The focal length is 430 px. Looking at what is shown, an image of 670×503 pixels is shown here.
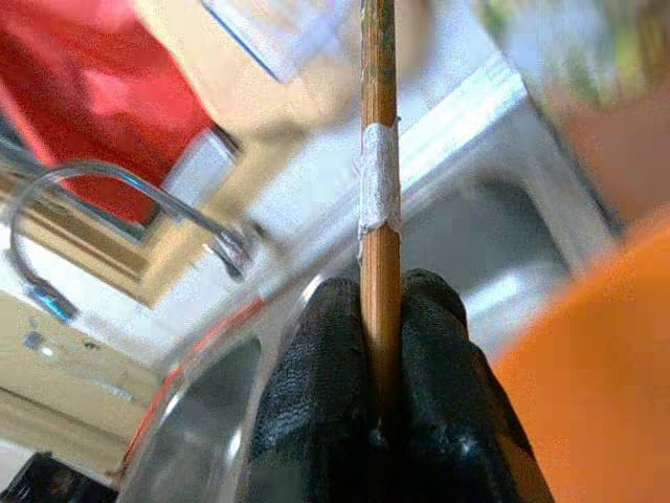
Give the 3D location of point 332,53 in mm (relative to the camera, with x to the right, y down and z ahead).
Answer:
(-3, -194, 419)

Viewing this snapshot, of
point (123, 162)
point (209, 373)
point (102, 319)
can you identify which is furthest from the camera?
point (102, 319)

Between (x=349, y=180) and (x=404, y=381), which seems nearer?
(x=404, y=381)

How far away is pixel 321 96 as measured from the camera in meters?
0.45

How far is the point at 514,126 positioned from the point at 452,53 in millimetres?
104

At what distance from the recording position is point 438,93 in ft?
1.47

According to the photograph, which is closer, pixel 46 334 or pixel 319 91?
pixel 319 91

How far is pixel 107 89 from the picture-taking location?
53.8cm

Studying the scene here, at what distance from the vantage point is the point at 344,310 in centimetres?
7.7

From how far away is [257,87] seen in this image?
1.511 ft

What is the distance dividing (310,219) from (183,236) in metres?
0.22

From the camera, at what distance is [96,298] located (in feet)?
2.54

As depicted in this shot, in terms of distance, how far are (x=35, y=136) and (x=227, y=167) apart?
0.813 ft

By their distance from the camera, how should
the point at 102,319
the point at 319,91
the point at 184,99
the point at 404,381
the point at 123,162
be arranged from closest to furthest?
the point at 404,381, the point at 319,91, the point at 184,99, the point at 123,162, the point at 102,319

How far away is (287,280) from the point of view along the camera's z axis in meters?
0.61

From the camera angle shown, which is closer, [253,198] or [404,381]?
[404,381]

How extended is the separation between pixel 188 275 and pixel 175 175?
173mm

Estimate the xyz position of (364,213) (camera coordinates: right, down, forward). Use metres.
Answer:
(0.006, -0.007, 0.083)

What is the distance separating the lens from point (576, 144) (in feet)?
1.01

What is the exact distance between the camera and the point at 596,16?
264 millimetres

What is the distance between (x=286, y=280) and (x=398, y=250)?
0.54 metres

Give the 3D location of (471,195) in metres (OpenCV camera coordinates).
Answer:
(0.127, -0.048, 0.388)

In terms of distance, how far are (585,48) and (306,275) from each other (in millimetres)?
405
